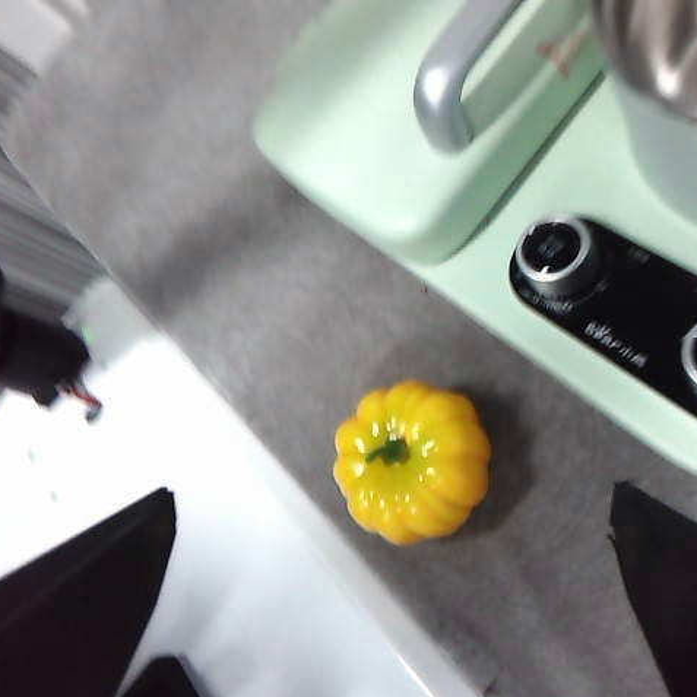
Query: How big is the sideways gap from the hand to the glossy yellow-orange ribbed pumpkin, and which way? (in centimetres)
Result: 0.9 centimeters to the right.
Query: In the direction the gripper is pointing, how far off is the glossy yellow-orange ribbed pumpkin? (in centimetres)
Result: 17.2 centimeters.
